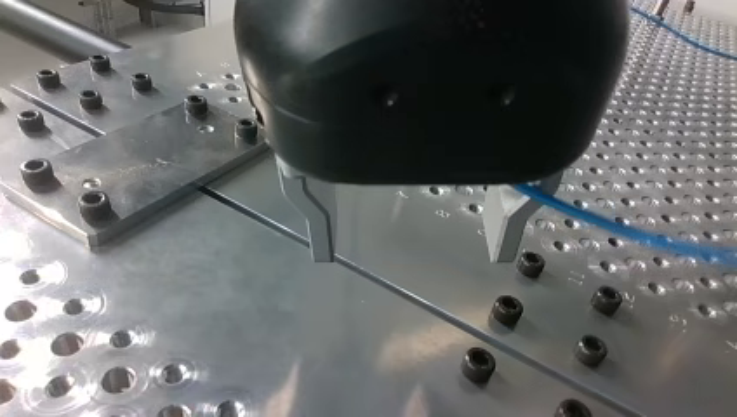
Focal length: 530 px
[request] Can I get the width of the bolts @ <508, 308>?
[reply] 10 mm.
